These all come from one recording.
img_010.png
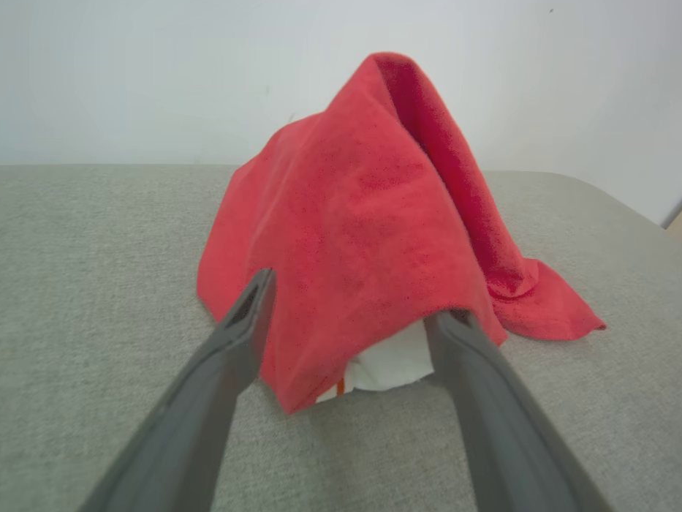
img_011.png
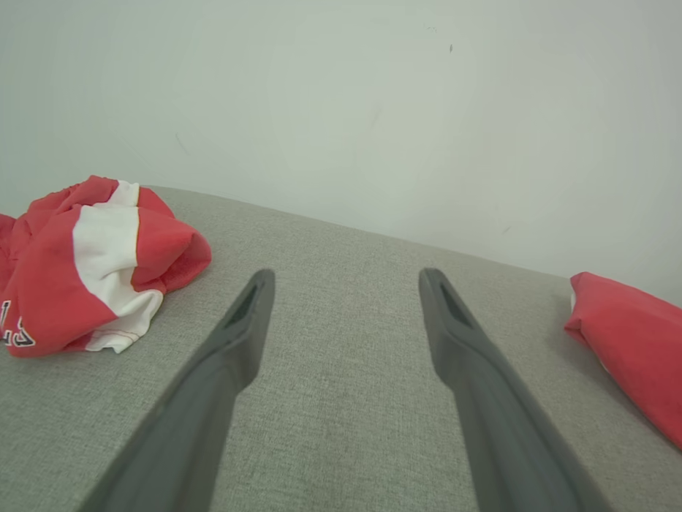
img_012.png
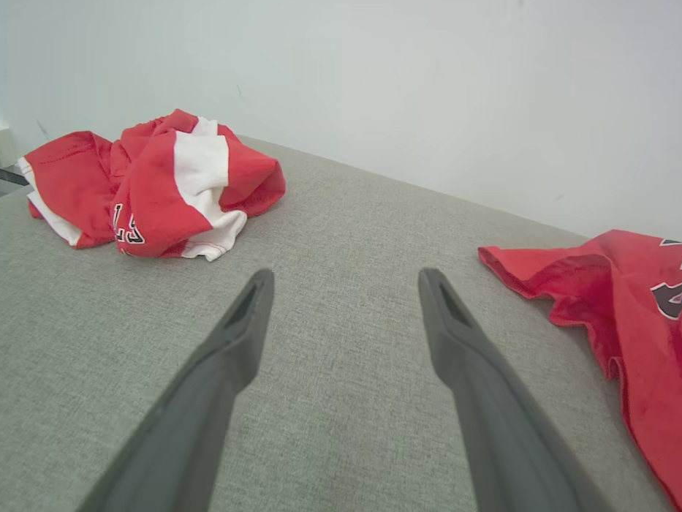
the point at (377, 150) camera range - 24.9 in
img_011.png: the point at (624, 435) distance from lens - 9.3 in
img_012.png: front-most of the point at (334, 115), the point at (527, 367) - The point at (527, 367)
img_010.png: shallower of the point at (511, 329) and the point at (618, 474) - The point at (618, 474)
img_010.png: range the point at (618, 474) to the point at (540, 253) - 7.6 in
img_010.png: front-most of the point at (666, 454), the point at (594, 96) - The point at (666, 454)
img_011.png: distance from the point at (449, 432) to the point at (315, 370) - 3.8 in
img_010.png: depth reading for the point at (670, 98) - 29.2 in
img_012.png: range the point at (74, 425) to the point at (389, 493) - 6.2 in
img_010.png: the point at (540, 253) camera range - 12.4 in
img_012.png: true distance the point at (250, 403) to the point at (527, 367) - 7.1 in
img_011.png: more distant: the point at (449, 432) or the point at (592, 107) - The point at (592, 107)
